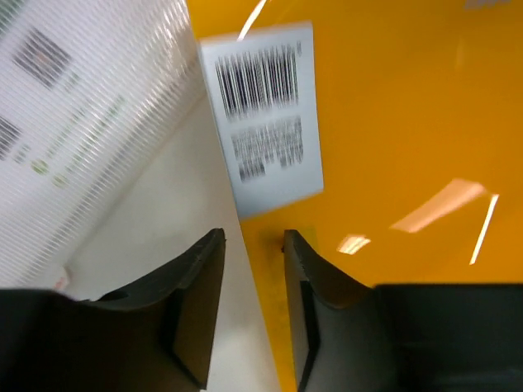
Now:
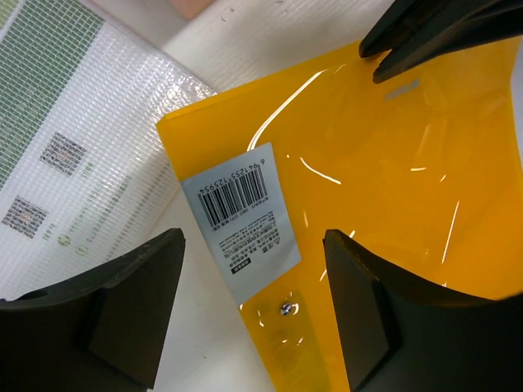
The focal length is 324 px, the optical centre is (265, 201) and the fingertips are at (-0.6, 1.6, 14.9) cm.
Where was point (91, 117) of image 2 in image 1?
[79, 12]
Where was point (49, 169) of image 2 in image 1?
[25, 76]
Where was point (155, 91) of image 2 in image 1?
out of view
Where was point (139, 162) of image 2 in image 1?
[136, 80]
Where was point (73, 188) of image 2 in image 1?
[54, 104]
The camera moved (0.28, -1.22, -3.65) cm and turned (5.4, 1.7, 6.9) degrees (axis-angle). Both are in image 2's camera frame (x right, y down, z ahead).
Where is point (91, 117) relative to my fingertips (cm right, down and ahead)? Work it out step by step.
Same point in image 1: (79, 12)
Lens distortion: small
Without the rotation = (79, 12) rotated by (-5.4, -1.7, -6.9) degrees = (56, 71)
Shift in y = 71 - 117 = -46 px
Pixels from centre = 71 - 201 = -130 px
Depth = (focal length * move down - pixels from centre * move ahead) / shift = (324 * (-1.22) - (-130) * (-3.65)) / (-46) = (-395.28 - 474.5) / (-46) = -869.78 / (-46) = 18.9 cm
Right of the camera ~ -10.3 cm
Down from the camera ~ -5.0 cm
From the fingertips = (right, down, depth) - fingertips = (-10.3, -5.0, 18.9) - (-0.6, 1.6, 14.9) = (-9.7, -6.6, 4.0) cm
Between the fingers? no
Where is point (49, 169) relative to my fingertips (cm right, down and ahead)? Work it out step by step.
Same point in image 1: (25, 76)
Lens distortion: small
Without the rotation = (25, 76) rotated by (-5.4, -1.7, -6.9) degrees = (5, 137)
Shift in x = 5 - 49 = -44 px
Pixels from centre = 5 - 265 = -260 px
Depth = (focal length * move right - pixels from centre * move ahead) / shift = (324 * 0.28 - (-260) * (-3.65)) / (-44) = (90.72 - 949) / (-44) = -858.28 / (-44) = 19.5 cm
Right of the camera ~ -13.2 cm
Down from the camera ~ -2.0 cm
From the fingertips = (right, down, depth) - fingertips = (-13.2, -2.0, 19.5) - (-0.6, 1.6, 14.9) = (-12.6, -3.6, 4.6) cm
Between the fingers? no
